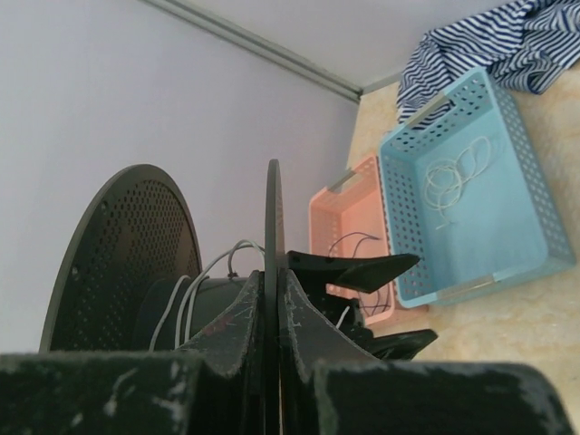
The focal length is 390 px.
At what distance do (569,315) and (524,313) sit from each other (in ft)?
0.167

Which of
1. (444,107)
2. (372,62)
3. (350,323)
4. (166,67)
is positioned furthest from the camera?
(372,62)

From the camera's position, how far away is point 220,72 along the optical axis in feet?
2.702

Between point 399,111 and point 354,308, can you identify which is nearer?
point 354,308

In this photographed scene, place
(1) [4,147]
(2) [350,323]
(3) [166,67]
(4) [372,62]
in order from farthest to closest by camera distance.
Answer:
(4) [372,62]
(3) [166,67]
(1) [4,147]
(2) [350,323]

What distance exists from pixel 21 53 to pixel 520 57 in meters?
0.797

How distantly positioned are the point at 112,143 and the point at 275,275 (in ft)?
2.288

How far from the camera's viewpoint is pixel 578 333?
431 mm

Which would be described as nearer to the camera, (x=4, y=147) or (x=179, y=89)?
(x=4, y=147)

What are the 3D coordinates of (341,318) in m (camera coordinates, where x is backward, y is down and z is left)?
(-0.393, 0.101, -0.051)

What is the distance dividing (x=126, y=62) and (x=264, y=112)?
293 millimetres

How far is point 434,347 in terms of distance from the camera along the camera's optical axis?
585 mm

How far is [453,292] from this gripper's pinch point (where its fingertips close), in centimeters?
40.1

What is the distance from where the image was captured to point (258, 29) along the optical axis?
2.680 feet

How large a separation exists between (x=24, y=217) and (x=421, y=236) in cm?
66.6

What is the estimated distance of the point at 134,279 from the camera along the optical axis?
16.6 centimetres

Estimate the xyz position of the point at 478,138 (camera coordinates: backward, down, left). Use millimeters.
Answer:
(-586, -118, -281)

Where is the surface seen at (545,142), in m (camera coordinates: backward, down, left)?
(-0.518, -0.099, -0.338)

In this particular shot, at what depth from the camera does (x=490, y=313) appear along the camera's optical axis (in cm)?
52.4

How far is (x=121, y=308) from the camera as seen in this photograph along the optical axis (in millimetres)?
155

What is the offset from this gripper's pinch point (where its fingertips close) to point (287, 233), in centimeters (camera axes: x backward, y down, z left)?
(-75.2, 1.5, 0.0)

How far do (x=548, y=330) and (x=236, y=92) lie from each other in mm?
693

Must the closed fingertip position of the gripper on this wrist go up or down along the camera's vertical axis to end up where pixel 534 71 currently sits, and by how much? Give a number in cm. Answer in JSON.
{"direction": "up", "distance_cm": 22.1}

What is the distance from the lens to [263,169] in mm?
871

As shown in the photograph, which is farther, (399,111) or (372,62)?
(372,62)

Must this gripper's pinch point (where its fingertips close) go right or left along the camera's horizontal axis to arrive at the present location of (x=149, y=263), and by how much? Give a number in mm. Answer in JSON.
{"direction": "left", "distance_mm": 60}

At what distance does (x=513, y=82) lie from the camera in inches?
22.13
